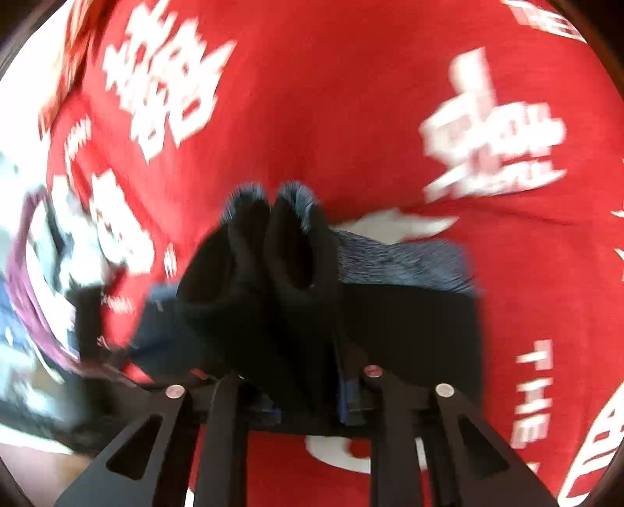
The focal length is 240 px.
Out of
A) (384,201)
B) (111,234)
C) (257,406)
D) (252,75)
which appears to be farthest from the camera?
(111,234)

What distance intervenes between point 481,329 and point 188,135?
0.437 m

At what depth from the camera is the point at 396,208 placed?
28.0 cm

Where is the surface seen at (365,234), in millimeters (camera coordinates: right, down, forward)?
(78, -41, 312)

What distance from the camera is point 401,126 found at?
0.194 metres

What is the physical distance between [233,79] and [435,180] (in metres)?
0.263

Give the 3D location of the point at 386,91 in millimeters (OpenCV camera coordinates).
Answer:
(74, -162, 172)

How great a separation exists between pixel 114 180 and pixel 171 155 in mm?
292

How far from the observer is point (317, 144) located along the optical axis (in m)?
0.234

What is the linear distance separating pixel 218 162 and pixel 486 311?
1.236ft

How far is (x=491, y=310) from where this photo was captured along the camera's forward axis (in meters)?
0.195

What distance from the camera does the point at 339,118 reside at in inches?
8.09

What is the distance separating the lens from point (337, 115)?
0.203 m

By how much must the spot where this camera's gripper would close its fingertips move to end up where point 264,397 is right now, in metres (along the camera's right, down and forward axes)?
(-0.016, 0.010, -0.055)

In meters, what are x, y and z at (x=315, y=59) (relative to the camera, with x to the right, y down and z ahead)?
(0.008, -0.201, 0.170)

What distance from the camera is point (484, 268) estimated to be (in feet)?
0.717

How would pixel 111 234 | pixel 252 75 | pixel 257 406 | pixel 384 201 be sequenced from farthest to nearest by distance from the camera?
1. pixel 111 234
2. pixel 384 201
3. pixel 252 75
4. pixel 257 406

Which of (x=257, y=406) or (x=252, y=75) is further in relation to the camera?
(x=252, y=75)

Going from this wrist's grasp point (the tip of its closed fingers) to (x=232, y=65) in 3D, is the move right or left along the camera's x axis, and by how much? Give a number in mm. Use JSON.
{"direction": "left", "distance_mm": 87}

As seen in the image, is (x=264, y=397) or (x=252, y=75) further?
(x=252, y=75)

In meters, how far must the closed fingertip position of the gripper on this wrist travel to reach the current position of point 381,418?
0.077

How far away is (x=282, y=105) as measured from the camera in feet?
0.697

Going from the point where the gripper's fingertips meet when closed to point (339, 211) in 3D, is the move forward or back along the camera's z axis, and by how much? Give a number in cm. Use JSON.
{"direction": "forward", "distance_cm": 17.3}

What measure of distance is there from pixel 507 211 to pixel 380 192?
0.588 feet

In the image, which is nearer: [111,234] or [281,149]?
[281,149]

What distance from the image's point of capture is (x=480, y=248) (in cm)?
23.1

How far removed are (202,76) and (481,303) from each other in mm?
426
